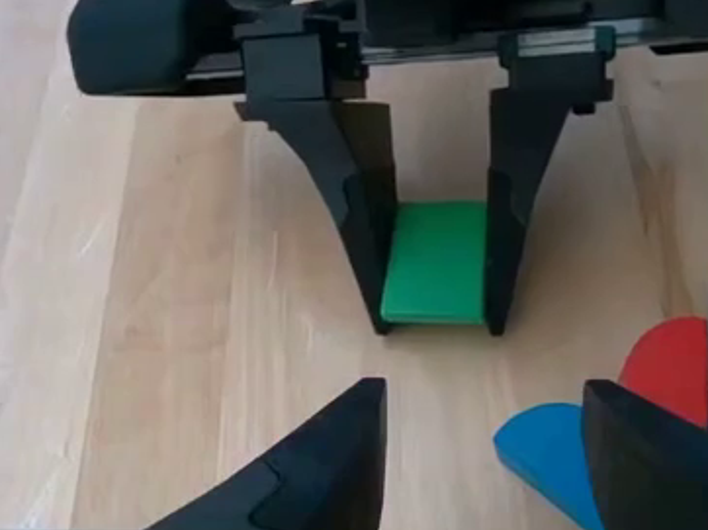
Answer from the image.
How far should you strafe to line up with the green block at 435,280? (Unit: cm)
left: 0.8
how far ahead along the gripper direction is the green block at 435,280
(Unit: cm) Number only.
7.8
Looking at this frame, should the TCP go left to align with the red block at 665,376?
nope
How far forward, along the gripper's axis, is the red block at 665,376 from the tips of the jaws? (Unit: cm) Number only.
4.4
